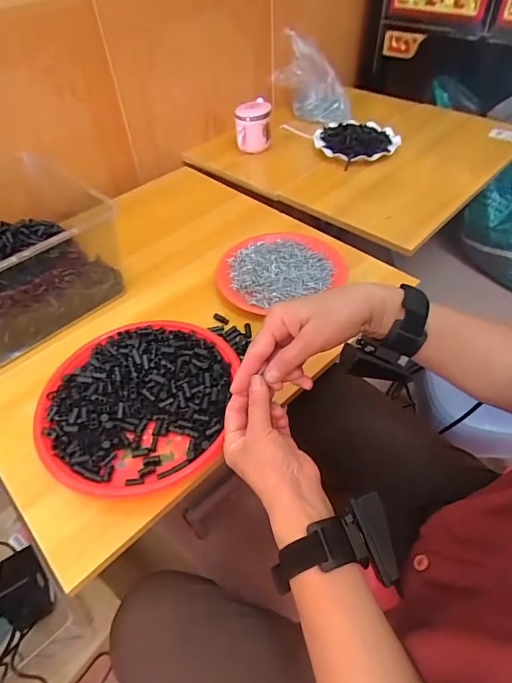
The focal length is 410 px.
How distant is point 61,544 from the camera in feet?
1.331

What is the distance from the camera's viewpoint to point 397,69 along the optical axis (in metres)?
1.189

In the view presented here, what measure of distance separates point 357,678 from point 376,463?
0.273m

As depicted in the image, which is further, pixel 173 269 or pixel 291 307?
pixel 173 269

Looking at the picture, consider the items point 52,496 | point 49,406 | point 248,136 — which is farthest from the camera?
point 248,136

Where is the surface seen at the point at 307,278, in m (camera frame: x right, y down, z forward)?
(0.078, -0.096, 0.627)

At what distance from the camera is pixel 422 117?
1.053 meters

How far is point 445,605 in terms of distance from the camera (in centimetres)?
31.6

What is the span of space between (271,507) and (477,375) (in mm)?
243

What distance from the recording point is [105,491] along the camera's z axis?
0.417 m

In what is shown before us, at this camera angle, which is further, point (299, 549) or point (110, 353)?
point (110, 353)

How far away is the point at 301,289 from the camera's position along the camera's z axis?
618 millimetres

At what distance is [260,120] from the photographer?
90.7 cm

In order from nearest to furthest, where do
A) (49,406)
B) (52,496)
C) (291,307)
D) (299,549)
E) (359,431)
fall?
(299,549)
(291,307)
(52,496)
(49,406)
(359,431)

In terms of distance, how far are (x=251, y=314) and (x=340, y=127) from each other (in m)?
0.571

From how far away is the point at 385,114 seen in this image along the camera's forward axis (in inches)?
43.29

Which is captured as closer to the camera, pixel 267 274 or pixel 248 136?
pixel 267 274

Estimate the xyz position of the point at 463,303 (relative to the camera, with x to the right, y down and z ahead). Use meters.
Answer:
(0.674, -0.125, 1.343)

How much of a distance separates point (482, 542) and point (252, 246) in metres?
0.506

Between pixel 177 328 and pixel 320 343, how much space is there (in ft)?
0.848

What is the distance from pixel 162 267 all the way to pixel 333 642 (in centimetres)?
56.4

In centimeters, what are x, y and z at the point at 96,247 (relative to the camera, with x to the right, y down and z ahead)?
(-26.6, -15.7, 68.9)

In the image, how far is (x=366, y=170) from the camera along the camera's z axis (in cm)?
87.6
